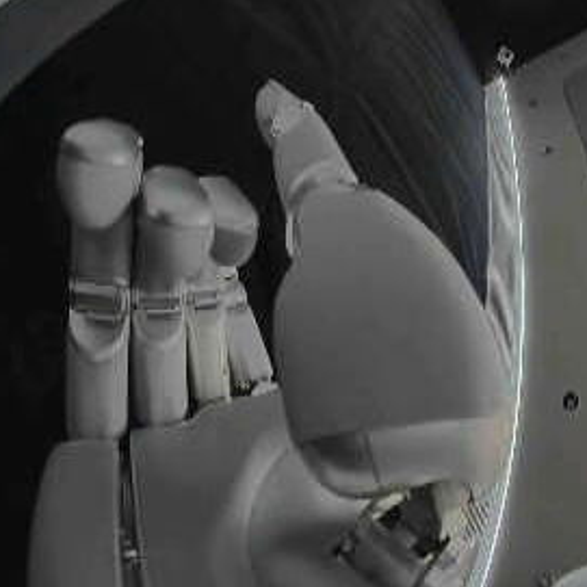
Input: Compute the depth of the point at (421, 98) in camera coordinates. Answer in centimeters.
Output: The point at (421, 98) sits 127.6 cm from the camera.
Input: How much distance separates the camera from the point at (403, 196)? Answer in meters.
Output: The point at (403, 196) sits 1.075 m from the camera.
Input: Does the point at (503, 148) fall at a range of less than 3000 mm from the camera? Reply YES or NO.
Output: YES
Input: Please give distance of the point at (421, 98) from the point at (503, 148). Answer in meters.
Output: As the crow flies, the point at (421, 98) to the point at (503, 148) is 1.169 m.
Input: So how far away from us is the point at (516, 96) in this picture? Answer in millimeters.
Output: The point at (516, 96) appears at a camera distance of 1922 mm.
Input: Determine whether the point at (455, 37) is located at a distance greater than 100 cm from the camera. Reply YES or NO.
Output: YES
